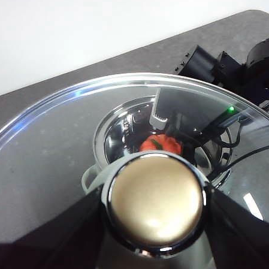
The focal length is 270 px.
How much deeper does the spot at <161, 64> sit in the image than the spot at <158, 228>? 0.777 m
The spot at <194, 33> — depth? 0.995 m
depth of the spot at <129, 206> 0.105 m
Is it more than 2 m from the camera to the spot at <82, 48>? Write 1 for yes and 0 for no. 0
From the camera, how far is the spot at <159, 254>? 0.098 m
What's the camera depth reading for the spot at <199, 233>? 0.103 m
